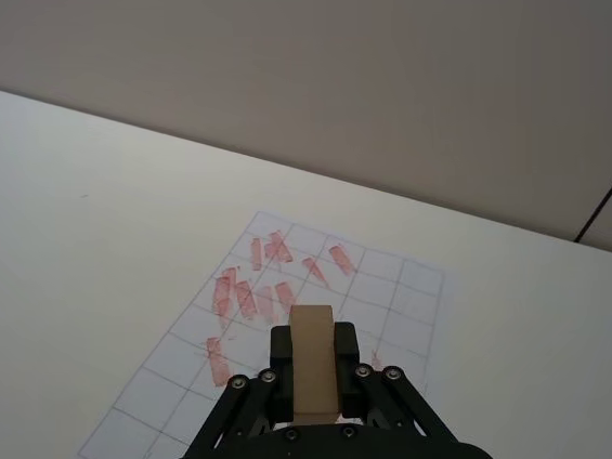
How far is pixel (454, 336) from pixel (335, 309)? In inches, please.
Close to 4.0 in.
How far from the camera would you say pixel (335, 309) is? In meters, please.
0.361 m.
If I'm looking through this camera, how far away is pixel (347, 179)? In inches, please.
About 19.7 in.
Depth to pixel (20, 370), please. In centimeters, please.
Maybe 30.4 cm.
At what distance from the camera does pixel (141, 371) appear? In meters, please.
It's 0.311 m away.
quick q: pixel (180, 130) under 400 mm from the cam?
No
